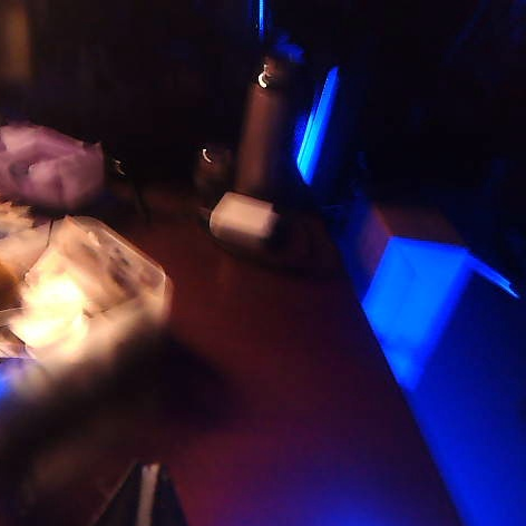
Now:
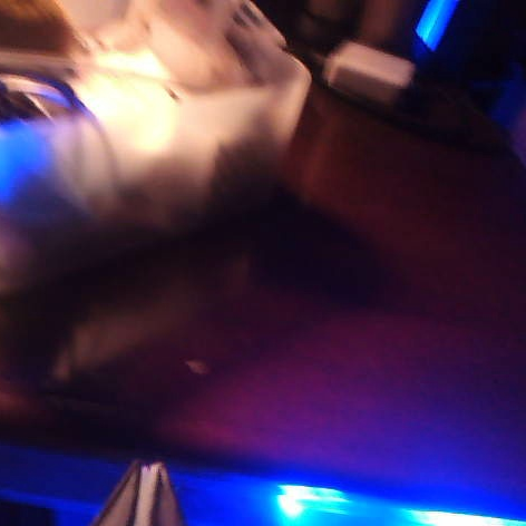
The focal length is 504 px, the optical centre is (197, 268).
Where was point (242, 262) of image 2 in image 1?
[141, 408]
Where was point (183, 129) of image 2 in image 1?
[89, 344]
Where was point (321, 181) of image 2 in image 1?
[200, 329]
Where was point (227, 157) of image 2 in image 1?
[123, 346]
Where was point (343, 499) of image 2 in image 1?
out of view
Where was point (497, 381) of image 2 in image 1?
[296, 468]
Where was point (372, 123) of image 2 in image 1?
[243, 267]
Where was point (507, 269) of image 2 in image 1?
[319, 380]
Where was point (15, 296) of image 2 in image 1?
out of view
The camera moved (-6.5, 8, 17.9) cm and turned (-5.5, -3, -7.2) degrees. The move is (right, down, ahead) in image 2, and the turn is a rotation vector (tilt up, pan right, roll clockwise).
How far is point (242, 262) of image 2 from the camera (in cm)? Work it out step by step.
Match in image 1: (141, 408)
Lens distortion: small
With the camera's turn undone = (141, 408) rotated by (5.5, 3, 7.2) degrees = (155, 350)
Parallax in y = 350 - 262 = 88 px
Pixels from centre = 350 - 268 = 82 px
Depth = (focal length * move down - pixels from centre * move ahead) / parallax = (504 * 8 - 82 * 17.9) / 88 = (4032 - 1467.8) / 88 = 2564.2 / 88 = 29.1 cm
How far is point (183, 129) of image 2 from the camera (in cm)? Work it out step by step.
Match in image 1: (89, 344)
Lens distortion: small
With the camera's turn undone = (89, 344) rotated by (5.5, 3, 7.2) degrees = (112, 282)
Parallax in y = 282 - 129 = 153 px
Pixels from centre = 282 - 268 = 14 px
Depth = (focal length * move down - pixels from centre * move ahead) / parallax = (504 * 8 - 14 * 17.9) / 153 = (4032 - 250.6) / 153 = 3781.4 / 153 = 24.7 cm
